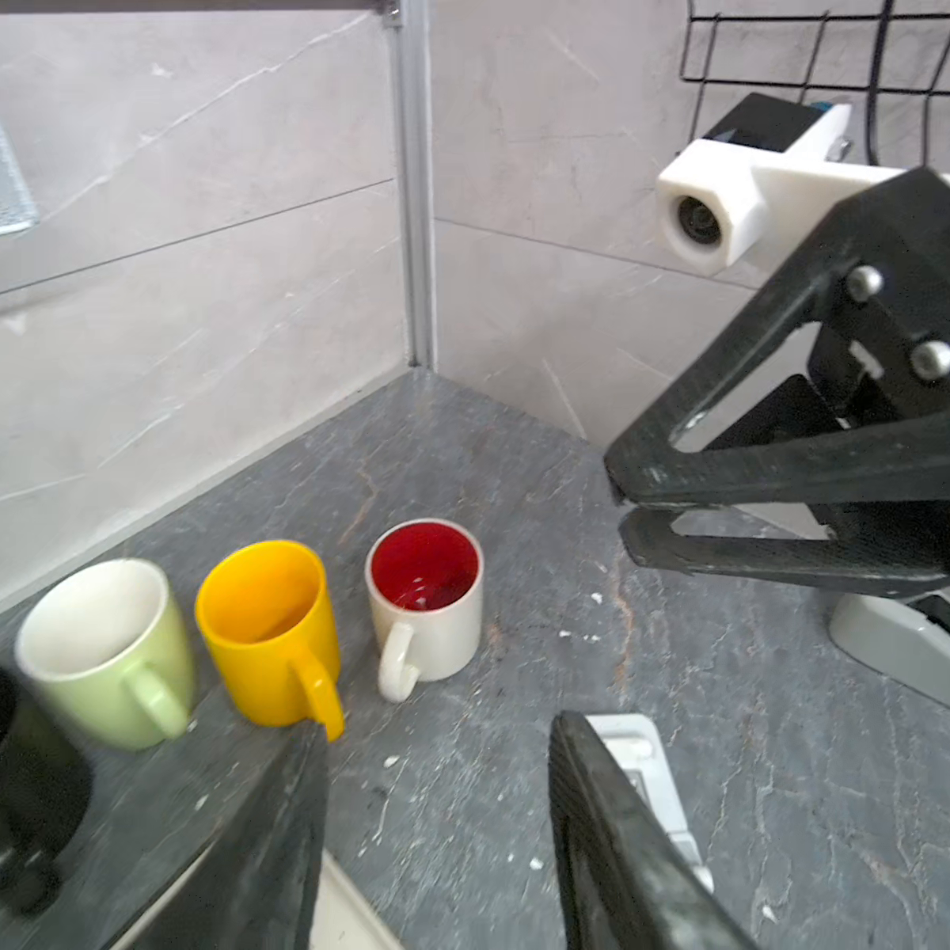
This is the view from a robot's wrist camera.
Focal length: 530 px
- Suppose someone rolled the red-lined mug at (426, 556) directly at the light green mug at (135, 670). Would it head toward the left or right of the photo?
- left
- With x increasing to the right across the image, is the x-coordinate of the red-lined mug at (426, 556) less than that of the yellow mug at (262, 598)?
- no
